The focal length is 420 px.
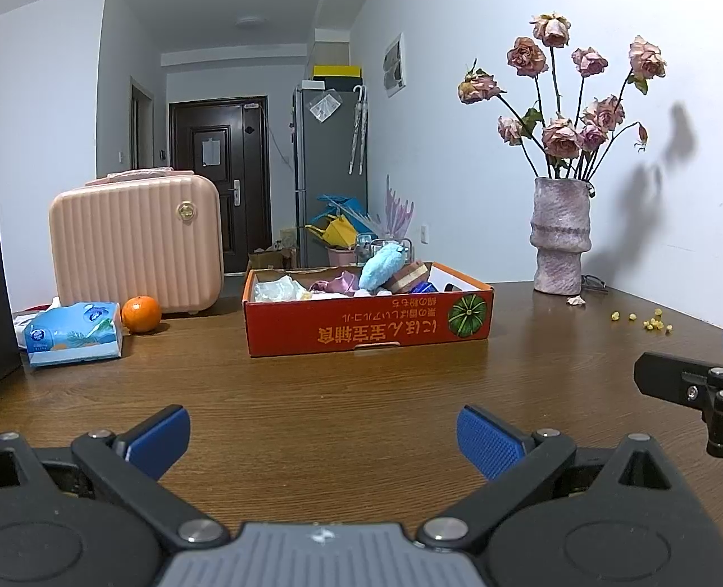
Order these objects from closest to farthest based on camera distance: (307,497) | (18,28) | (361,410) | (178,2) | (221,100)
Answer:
(307,497), (361,410), (18,28), (178,2), (221,100)

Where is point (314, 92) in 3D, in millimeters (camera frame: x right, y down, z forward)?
(-337, -1570, 2998)

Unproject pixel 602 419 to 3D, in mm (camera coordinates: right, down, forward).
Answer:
(234, 117, 342)

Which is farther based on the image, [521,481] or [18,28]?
[18,28]

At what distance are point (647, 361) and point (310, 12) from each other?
163.03 inches

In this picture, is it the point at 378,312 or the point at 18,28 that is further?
the point at 18,28

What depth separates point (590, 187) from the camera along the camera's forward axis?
75.0cm

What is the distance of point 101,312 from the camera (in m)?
0.484

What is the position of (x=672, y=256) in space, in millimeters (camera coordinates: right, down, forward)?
(658, -82, 704)

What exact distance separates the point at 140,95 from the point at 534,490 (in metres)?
4.295

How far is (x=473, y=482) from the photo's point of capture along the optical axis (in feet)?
0.900

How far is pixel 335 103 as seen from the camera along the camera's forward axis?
305.4cm

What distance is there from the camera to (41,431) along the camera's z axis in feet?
0.975

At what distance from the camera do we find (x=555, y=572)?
0.150ft

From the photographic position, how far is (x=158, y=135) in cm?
395.5

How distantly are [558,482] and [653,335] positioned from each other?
644 mm

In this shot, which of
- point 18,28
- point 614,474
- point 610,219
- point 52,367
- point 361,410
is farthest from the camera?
point 18,28

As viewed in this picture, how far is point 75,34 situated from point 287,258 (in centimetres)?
301.7

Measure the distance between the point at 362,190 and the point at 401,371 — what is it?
295.2cm

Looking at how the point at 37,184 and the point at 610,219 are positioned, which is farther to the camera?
the point at 37,184

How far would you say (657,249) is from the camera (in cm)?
74.5

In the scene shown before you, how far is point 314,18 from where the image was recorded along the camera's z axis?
326.9 centimetres

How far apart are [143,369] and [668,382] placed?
0.501 metres
